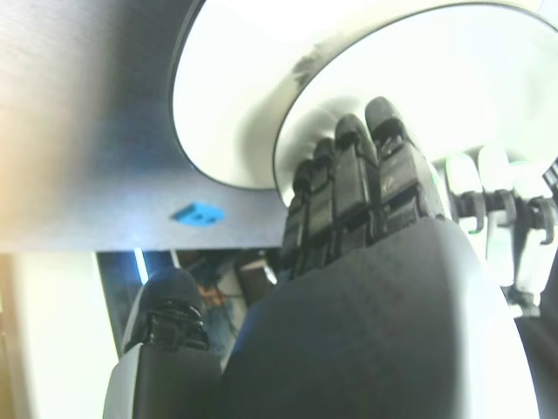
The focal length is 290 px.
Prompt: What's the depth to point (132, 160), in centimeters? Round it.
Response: About 17 cm.

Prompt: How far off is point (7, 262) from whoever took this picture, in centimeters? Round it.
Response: I'd estimate 44 cm.

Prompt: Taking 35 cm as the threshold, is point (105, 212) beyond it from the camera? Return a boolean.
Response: False

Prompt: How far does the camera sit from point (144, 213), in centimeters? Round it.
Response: The depth is 23 cm.

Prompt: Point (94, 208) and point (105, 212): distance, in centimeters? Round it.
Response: About 1 cm, straight-line.

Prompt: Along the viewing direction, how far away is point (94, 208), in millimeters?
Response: Its depth is about 198 mm.

